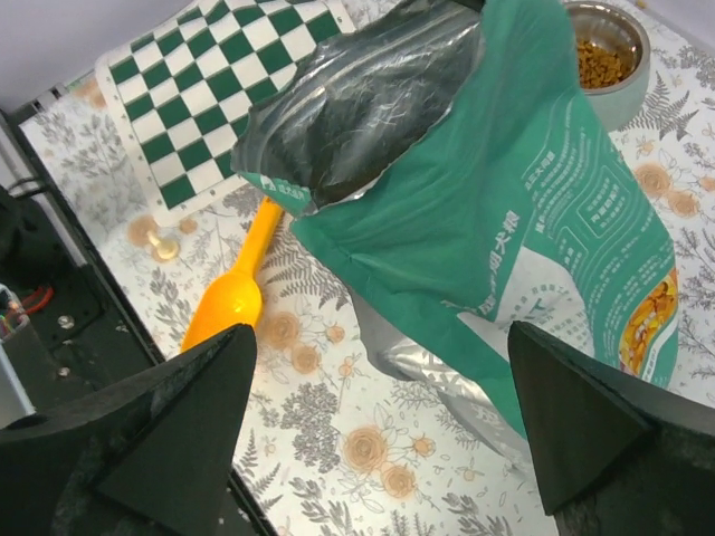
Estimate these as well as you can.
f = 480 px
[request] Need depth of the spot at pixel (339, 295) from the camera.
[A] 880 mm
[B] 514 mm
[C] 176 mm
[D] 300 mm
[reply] [B]
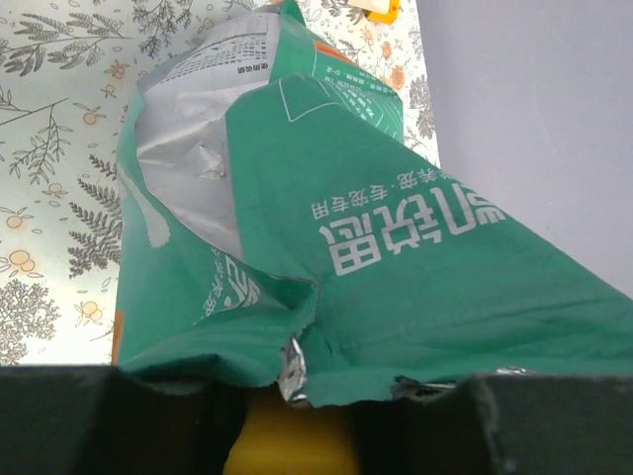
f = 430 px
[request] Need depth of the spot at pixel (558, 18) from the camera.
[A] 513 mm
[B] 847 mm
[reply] [A]
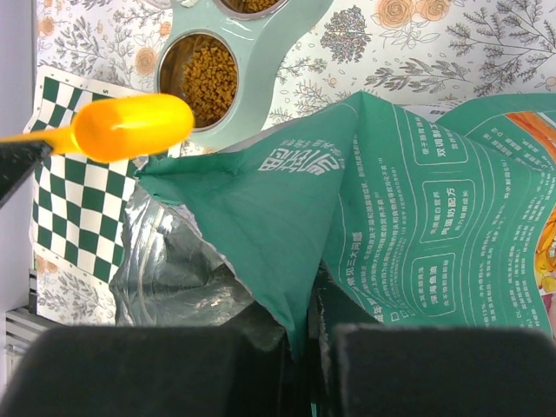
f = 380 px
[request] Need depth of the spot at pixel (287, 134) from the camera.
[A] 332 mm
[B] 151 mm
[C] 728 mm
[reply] [B]
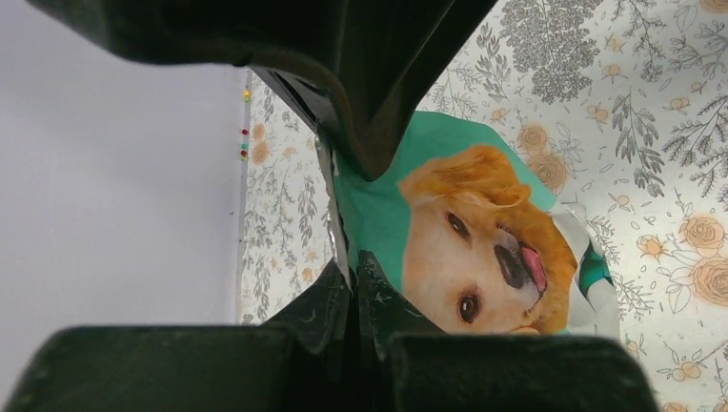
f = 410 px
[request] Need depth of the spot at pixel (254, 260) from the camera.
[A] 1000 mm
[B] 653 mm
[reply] [B]
